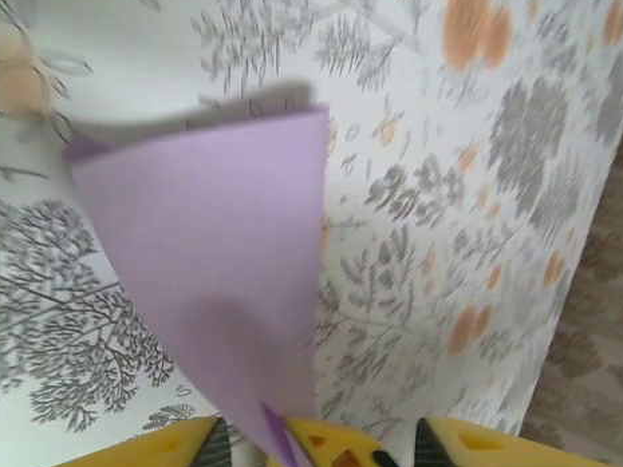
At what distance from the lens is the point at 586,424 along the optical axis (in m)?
0.679

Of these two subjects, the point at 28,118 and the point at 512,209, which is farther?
the point at 512,209

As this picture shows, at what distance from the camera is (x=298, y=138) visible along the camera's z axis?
183 millimetres

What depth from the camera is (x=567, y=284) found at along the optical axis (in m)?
0.633

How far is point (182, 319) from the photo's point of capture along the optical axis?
0.165 meters

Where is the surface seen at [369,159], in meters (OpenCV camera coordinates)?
(0.025, -0.031, 0.224)

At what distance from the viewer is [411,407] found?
348mm

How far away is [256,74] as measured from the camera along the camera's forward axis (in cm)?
16.3

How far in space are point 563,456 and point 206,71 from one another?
4.99 inches

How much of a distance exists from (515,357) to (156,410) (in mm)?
455

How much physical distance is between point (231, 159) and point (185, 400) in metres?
0.085

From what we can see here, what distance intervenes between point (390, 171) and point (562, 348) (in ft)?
1.932

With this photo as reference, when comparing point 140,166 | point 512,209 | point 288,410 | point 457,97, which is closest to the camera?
point 140,166

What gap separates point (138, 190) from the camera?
0.458 feet

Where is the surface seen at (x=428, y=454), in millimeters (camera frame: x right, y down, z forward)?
(19, 36, 83)

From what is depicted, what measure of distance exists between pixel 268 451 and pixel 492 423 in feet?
1.402

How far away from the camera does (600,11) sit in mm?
422

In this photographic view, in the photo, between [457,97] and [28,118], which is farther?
[457,97]

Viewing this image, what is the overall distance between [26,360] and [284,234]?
9.2 centimetres

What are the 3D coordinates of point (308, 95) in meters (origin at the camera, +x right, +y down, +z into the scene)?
(-0.001, -0.048, 0.184)

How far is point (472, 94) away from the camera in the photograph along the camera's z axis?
284 mm

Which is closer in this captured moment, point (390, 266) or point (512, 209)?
point (390, 266)

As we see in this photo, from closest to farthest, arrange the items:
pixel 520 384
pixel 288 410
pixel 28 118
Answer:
pixel 28 118 < pixel 288 410 < pixel 520 384
